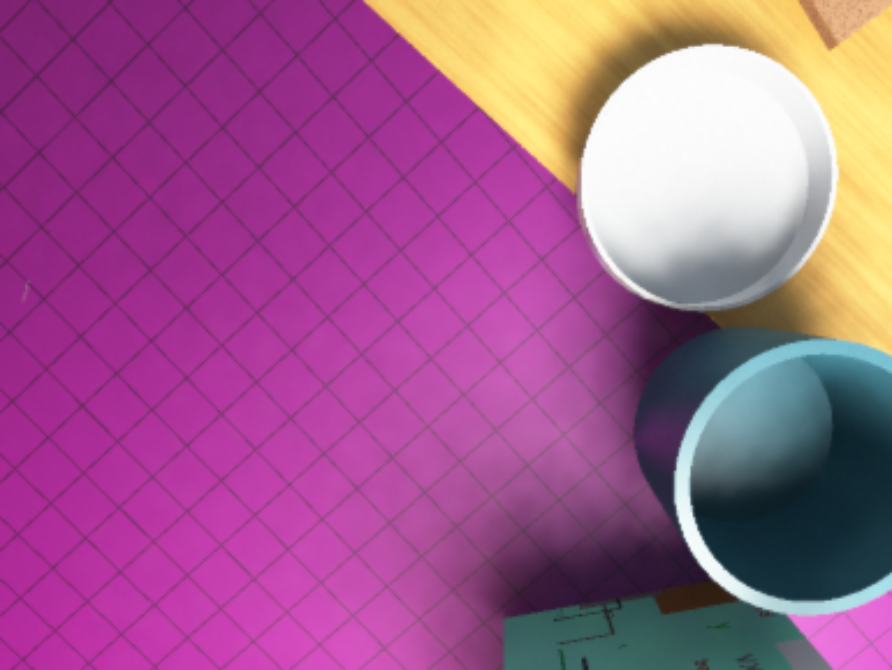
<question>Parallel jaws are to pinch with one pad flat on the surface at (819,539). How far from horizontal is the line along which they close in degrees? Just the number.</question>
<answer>1</answer>
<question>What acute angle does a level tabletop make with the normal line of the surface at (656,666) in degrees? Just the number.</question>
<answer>0</answer>
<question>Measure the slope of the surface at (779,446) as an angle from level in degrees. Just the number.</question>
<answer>0</answer>
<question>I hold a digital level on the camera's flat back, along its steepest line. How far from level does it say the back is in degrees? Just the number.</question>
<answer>6</answer>
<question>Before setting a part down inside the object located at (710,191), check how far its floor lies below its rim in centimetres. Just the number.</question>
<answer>1.9</answer>
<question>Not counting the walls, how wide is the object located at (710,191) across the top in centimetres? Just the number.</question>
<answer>8.1</answer>
